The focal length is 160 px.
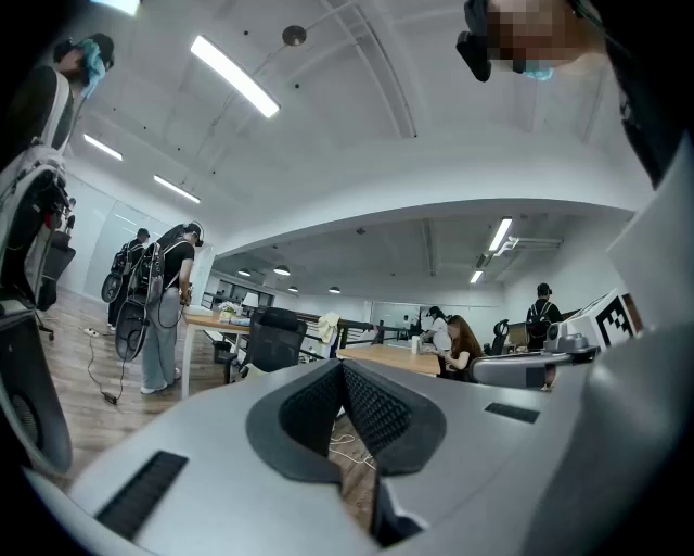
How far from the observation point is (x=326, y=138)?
2.113m

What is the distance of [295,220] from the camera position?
2.361 metres

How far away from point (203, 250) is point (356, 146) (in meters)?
4.752

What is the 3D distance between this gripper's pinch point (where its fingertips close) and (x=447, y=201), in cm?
168.5

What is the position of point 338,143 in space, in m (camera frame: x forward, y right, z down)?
(2.180, -0.093, -2.146)

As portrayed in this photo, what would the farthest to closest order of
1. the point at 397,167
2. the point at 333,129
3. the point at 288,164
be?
the point at 288,164 → the point at 333,129 → the point at 397,167

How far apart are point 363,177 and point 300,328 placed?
1953mm

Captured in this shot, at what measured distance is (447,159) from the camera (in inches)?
55.38

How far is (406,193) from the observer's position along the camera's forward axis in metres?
1.534

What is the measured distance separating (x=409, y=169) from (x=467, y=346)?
76.80 inches

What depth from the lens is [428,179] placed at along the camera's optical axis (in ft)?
4.765

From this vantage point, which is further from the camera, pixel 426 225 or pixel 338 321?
pixel 426 225

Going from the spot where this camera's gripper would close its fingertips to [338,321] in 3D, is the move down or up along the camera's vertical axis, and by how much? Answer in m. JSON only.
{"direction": "down", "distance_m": 0.359}

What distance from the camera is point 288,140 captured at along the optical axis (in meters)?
2.199

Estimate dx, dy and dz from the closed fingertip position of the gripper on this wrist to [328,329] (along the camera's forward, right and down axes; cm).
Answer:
(137.6, -16.4, 42.6)

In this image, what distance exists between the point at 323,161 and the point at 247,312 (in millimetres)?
2728

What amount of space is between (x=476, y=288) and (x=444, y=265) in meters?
1.541

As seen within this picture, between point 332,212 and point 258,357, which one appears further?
point 332,212

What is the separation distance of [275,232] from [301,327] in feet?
5.928

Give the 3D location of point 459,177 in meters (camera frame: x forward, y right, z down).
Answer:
(1.288, 1.145, -1.009)

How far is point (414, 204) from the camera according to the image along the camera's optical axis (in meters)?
1.441

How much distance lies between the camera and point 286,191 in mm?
2853

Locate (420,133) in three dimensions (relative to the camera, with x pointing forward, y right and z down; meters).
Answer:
(1.656, 1.015, -1.959)

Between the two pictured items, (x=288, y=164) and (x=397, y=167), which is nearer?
(x=397, y=167)

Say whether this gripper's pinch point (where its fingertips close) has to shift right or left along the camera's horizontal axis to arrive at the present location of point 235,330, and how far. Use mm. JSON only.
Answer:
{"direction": "left", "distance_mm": 992}

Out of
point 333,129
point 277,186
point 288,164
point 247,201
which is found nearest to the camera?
point 333,129

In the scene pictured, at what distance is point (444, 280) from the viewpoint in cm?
553.2
